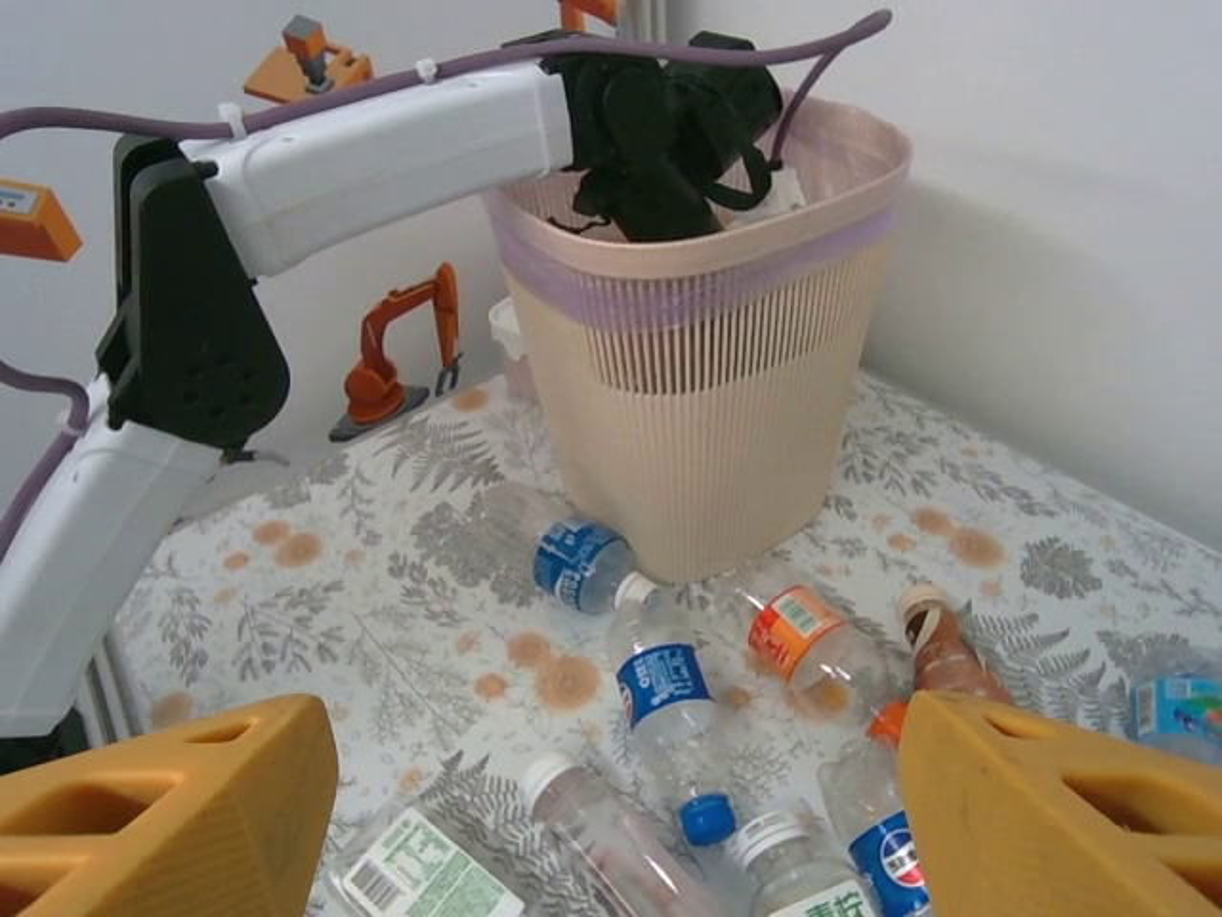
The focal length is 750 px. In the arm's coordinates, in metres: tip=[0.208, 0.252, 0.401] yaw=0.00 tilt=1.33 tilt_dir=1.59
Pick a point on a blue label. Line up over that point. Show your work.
Blue label: at (663, 677)
Where the gripper would land: below the image
Error right in the image ≈ 0.006 m
Error up in the image ≈ 0.223 m
Image right, in the arm's axes = (cos(yaw), sin(yaw)) = (cos(0.00), sin(0.00)) = (1.000, 0.000)
Image up, in the arm's axes = (-sin(yaw), cos(yaw)) = (0.000, 1.000)
Move = error right × image right + error up × image up = 0.006 × (1.000, 0.000) + 0.223 × (0.000, 1.000) = (0.006, 0.223) m
New position = tip + move = (0.208, 0.252) + (0.006, 0.223) = (0.214, 0.475) m
Distance to move = √(0.006² + 0.223²) = 0.223 m
Lined up before moving (within 0.02 m)? 0.223 ≥ 0.02, so no
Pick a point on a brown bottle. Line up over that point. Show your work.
Brown bottle: at (944, 660)
Where the gripper would land: below the image
Error right in the image ≈ 0.184 m
Error up in the image ≈ 0.230 m
Image right, in the arm's axes = (cos(yaw), sin(yaw)) = (cos(0.00), sin(0.00)) = (1.000, 0.000)
Image up, in the arm's axes = (-sin(yaw), cos(yaw)) = (0.000, 1.000)
Move = error right × image right + error up × image up = 0.184 × (1.000, 0.000) + 0.230 × (0.000, 1.000) = (0.184, 0.230) m
New position = tip + move = (0.208, 0.252) + (0.184, 0.230) = (0.392, 0.482) m
Distance to move = √(0.184² + 0.230²) = 0.295 m
Lined up before moving (within 0.02 m)? 0.295 ≥ 0.02, so no
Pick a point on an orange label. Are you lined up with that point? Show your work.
Orange label: at (795, 619)
Where the gripper would land: below the image
Error right in the image ≈ 0.095 m
Error up in the image ≈ 0.259 m
Image right, in the arm's axes = (cos(yaw), sin(yaw)) = (cos(0.00), sin(0.00)) = (1.000, 0.000)
Image up, in the arm's axes = (-sin(yaw), cos(yaw)) = (0.000, 1.000)
Move = error right × image right + error up × image up = 0.095 × (1.000, 0.000) + 0.259 × (0.000, 1.000) = (0.095, 0.259) m
New position = tip + move = (0.208, 0.252) + (0.095, 0.259) = (0.303, 0.511) m
Distance to move = √(0.095² + 0.259²) = 0.276 m
Lined up (within 0.02 m)? 0.276 ≥ 0.02, so no
